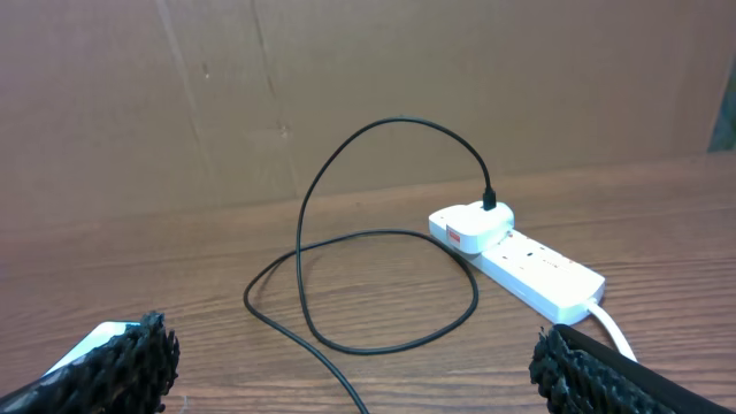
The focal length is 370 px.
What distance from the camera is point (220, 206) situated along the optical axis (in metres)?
0.670

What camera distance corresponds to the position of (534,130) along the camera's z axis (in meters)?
0.579

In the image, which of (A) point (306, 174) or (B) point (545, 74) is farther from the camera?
(A) point (306, 174)

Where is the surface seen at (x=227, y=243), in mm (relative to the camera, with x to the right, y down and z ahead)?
(-199, 54, 541)

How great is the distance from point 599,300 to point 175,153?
25.12 inches

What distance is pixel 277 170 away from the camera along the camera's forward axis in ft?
2.088

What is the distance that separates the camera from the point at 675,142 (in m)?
0.571

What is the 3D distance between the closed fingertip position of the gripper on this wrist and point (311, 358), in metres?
0.259

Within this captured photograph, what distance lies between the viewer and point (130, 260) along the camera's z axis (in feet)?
1.761

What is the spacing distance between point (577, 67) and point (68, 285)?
2.542 ft

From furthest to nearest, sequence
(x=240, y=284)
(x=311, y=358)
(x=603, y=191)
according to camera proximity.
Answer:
(x=603, y=191)
(x=240, y=284)
(x=311, y=358)

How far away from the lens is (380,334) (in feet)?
1.119

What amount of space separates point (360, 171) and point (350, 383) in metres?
0.384

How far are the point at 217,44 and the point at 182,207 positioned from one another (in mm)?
298

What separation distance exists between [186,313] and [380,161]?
1.179ft

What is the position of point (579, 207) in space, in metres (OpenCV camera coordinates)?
(0.281, 0.002, 0.487)

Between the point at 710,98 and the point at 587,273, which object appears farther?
the point at 710,98

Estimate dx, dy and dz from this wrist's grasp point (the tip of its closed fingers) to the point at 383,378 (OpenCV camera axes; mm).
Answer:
(15, 104, 203)

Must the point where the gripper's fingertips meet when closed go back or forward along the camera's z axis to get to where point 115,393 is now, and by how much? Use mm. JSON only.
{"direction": "back", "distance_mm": 24}

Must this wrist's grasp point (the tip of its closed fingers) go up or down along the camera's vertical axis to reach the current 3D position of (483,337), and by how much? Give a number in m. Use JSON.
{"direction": "down", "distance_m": 0.078}

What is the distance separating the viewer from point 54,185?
678mm

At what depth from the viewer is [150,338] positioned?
81 mm

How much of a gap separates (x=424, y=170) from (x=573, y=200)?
0.730 feet

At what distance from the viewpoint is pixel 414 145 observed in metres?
0.602

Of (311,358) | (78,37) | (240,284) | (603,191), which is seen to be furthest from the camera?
(78,37)

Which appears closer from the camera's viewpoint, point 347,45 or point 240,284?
point 240,284

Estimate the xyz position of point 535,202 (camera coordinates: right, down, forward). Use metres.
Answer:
(0.237, -0.004, 0.516)
